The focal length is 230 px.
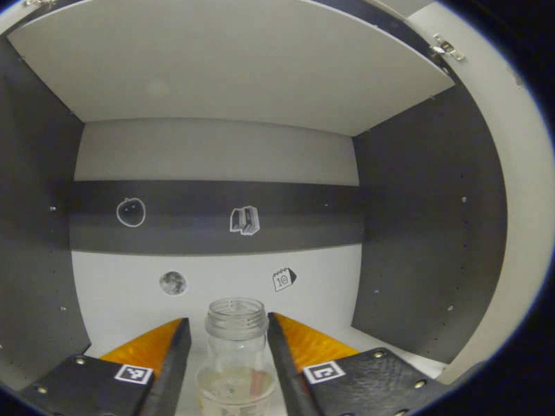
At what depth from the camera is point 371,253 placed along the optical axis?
15.56 inches

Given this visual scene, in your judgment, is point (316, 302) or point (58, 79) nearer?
point (58, 79)

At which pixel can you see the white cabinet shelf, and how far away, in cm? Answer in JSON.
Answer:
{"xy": [115, 326], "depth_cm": 24.3}

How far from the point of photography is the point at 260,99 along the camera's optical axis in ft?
0.926

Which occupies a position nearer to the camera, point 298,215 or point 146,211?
point 146,211

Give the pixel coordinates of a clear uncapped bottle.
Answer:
(236, 368)

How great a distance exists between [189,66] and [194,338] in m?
0.444

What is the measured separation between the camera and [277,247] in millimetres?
352

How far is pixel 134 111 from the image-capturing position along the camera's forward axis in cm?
25.5

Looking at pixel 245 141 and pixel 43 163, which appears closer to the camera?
pixel 43 163

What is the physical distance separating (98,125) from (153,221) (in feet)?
0.706

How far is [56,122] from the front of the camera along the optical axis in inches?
6.33

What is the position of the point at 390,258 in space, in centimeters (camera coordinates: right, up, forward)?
(20.2, -9.8, 34.8)

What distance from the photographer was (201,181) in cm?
31.4

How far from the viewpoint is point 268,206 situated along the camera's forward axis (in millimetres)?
352

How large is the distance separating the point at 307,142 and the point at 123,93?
0.317 m

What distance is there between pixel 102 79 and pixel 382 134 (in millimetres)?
441

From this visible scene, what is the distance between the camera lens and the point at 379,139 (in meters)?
0.366

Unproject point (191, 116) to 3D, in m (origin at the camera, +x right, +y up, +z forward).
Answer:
(-0.129, 0.167, 0.305)
